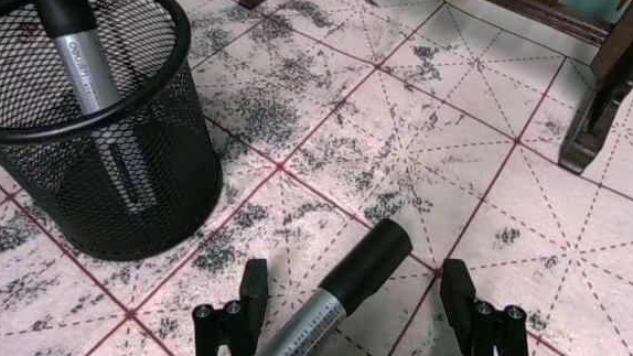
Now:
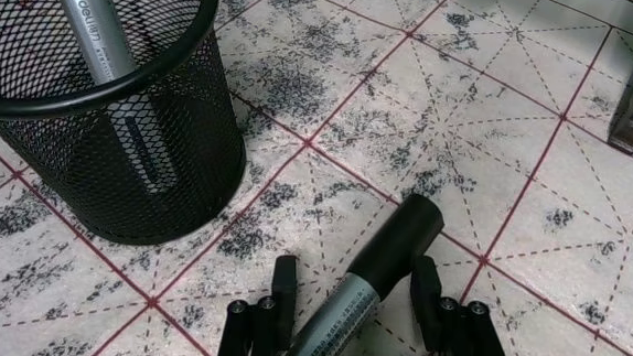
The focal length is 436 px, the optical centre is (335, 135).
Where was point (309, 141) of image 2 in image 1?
[281, 165]
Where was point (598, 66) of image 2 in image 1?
[551, 94]
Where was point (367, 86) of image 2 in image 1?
[337, 115]
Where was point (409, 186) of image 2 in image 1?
[372, 206]
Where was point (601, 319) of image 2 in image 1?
[543, 325]
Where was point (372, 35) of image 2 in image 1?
[343, 68]
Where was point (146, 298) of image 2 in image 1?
[125, 310]
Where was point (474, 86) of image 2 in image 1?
[435, 115]
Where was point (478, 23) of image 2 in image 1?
[442, 55]
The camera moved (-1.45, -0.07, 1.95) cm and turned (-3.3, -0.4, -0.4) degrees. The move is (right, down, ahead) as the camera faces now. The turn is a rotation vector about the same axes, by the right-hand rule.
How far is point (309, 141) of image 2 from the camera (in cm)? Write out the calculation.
Match in image 1: (281, 165)
Lens distortion: small
With the camera's turn undone = (281, 165) rotated by (3.3, 0.4, 0.4) degrees = (284, 139)
Parallax in x = 284 - 309 = -25 px
Pixels from centre = 284 - 335 = -51 px
Depth = (focal length × move right - pixels from centre × move ahead) / parallax = (436 × (-1.45) - (-51) × 1.95) / (-25) = (-632.2 - (-99.45)) / (-25) = -532.75 / (-25) = 21.3 cm
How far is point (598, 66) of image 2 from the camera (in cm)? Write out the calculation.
Match in image 1: (551, 94)
Lens distortion: small
With the camera's turn undone = (551, 94) rotated by (3.3, 0.4, 0.4) degrees = (557, 70)
Parallax in x = 557 - 598 = -41 px
Pixels from centre = 557 - 335 = 222 px
Depth = (focal length × move right - pixels from centre × move ahead) / parallax = (436 × (-1.45) - 222 × 1.95) / (-41) = (-632.2 - 432.9) / (-41) = -1065.1 / (-41) = 26.0 cm
